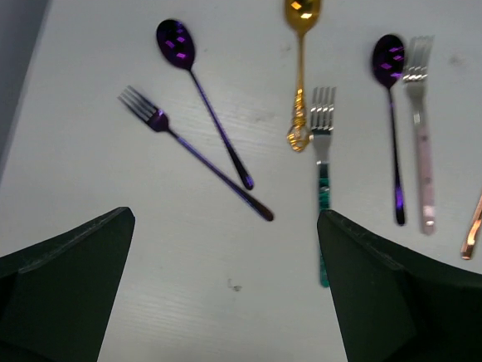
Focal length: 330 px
As seen in the photo, from the dark purple spoon at (391, 115) the gripper is off to the left.
Best lateral move for the gripper to line up with the purple fork at (195, 152): left.
In this photo, the way the pink-handled fork at (422, 133) must go, left or right, to reach the purple fork at (195, 152) is left.
Vertical direction in the photo, the gold spoon at (300, 49) to the dark purple spoon at (391, 115): down.
If the robot picked up the pink-handled fork at (422, 133), it would carry it to the gold spoon at (300, 49) by moving it to the left in the frame.
From the camera's view, relative to the teal-handled fork at (323, 165), the purple fork at (195, 152) is on the left.
